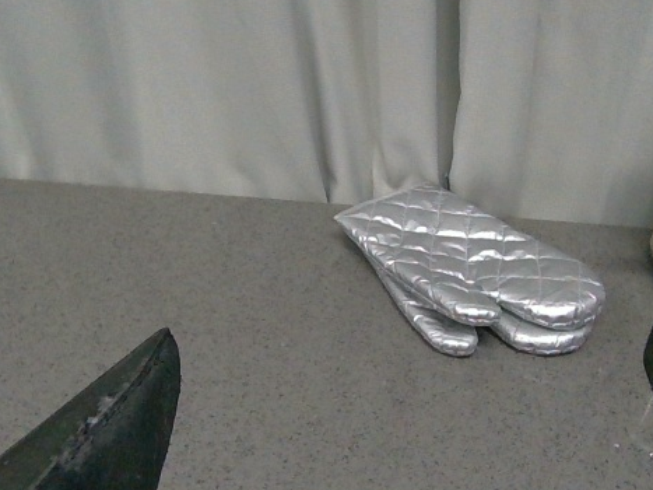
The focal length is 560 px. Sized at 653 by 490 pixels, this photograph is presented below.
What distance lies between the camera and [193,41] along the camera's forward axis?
0.616 metres

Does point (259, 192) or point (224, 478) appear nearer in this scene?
point (224, 478)

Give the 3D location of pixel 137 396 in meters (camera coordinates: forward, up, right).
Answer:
(0.082, -0.022, -0.027)

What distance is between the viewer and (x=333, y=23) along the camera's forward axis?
591mm

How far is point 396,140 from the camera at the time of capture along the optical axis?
25.13 inches

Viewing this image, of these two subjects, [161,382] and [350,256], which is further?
[350,256]

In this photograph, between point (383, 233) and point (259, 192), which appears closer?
point (383, 233)

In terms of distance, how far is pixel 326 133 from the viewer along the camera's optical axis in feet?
2.187

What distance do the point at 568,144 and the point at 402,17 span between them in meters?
0.238

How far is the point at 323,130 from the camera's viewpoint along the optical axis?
26.34 inches

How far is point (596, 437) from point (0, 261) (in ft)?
1.969

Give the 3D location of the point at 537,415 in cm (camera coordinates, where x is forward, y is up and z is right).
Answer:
(43.3, -13.4, 16.7)

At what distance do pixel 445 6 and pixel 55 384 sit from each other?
50.6 cm

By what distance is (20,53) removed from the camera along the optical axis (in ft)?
2.140

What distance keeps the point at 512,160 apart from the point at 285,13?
0.298 meters

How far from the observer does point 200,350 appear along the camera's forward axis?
49.6 cm

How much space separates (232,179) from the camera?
71.4 cm

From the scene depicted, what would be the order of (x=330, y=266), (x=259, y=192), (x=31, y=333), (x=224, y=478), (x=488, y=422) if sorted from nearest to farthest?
(x=224, y=478)
(x=488, y=422)
(x=31, y=333)
(x=330, y=266)
(x=259, y=192)

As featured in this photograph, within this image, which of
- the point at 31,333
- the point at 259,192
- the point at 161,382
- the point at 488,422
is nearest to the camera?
the point at 161,382

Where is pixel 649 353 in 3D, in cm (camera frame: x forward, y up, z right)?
(9.6, -1.9, 5.7)

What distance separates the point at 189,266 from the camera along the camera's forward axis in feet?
1.966

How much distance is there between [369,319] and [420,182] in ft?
0.692
